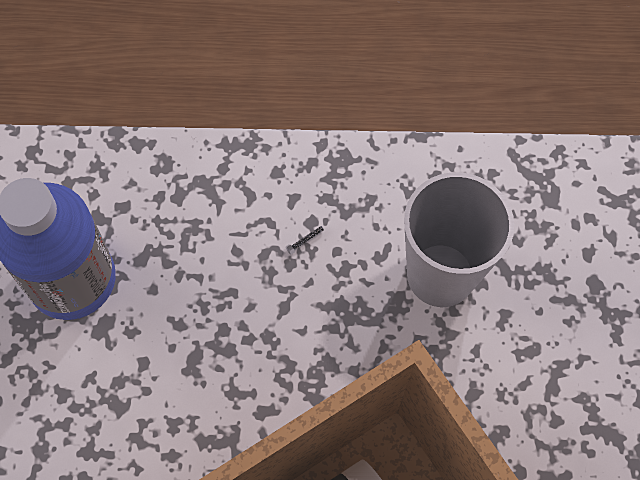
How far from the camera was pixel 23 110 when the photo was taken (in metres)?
1.72

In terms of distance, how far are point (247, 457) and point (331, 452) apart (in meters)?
0.12

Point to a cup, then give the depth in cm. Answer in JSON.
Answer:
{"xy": [454, 236], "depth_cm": 68.8}

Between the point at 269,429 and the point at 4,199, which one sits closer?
the point at 4,199

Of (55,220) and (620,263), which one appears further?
(620,263)

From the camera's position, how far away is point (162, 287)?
693 millimetres

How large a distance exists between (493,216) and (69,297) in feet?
0.88

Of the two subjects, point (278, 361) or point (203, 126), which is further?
point (203, 126)

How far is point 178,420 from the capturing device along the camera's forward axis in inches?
25.95

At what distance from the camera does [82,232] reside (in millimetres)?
610

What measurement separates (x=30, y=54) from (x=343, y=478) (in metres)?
1.34

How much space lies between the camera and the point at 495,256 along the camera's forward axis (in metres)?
0.61

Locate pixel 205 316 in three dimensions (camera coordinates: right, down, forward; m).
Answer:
(-0.076, 0.051, 0.685)

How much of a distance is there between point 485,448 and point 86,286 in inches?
10.58

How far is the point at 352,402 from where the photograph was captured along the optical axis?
54.3 centimetres

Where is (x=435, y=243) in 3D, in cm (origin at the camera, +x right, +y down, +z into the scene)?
(7.8, 0.2, 69.9)

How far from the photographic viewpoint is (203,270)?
2.289 feet

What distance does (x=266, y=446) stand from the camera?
0.53 m
